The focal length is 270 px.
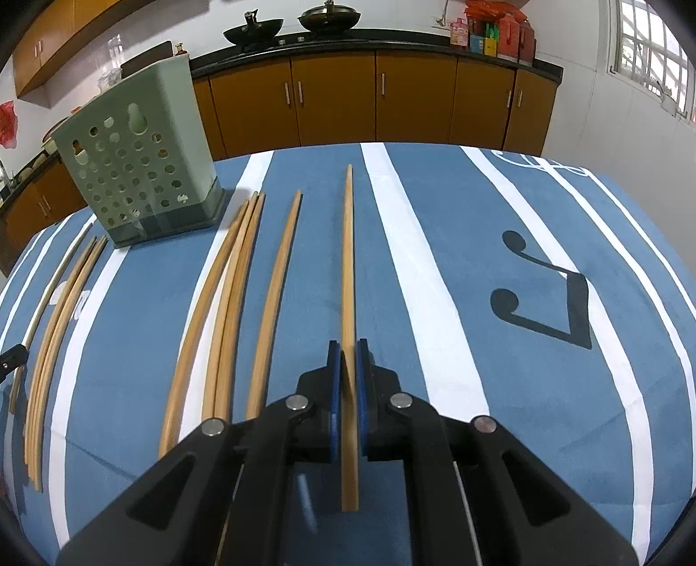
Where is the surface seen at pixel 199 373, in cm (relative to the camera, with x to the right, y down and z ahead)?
(-8.0, 4.9, 12.5)

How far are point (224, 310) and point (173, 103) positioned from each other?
0.15 m

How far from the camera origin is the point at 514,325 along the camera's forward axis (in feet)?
0.45

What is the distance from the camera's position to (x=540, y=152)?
134.5cm

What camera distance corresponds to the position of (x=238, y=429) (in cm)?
6.9

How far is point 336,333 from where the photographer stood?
141 millimetres

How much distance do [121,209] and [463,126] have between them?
155.8 centimetres

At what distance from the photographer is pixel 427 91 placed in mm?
1057

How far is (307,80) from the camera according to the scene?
96.5 centimetres

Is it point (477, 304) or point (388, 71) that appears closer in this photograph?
point (477, 304)

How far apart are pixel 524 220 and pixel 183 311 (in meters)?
0.28

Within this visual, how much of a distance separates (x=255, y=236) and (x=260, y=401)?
0.12 m

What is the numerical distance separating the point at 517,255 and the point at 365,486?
0.18m

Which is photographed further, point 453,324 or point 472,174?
point 472,174

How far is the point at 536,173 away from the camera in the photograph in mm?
275

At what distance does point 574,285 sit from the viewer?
155 millimetres

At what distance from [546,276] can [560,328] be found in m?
0.04

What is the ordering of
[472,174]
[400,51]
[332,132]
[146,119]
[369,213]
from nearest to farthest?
[146,119] < [369,213] < [472,174] < [400,51] < [332,132]

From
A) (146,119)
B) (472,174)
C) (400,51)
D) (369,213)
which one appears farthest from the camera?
(400,51)

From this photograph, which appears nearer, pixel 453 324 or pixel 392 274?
pixel 453 324

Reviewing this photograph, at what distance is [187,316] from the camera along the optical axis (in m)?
0.15

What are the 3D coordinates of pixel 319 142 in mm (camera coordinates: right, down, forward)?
(-145, -703, 1226)

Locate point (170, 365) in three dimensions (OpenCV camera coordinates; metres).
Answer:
(-0.102, 0.047, 0.127)
